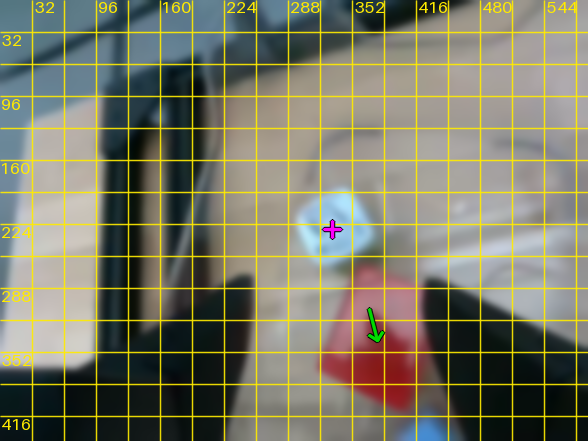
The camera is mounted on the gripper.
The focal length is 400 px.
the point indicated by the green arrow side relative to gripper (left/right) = right
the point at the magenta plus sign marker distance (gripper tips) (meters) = 0.08
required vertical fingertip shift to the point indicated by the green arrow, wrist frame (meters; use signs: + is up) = -0.06
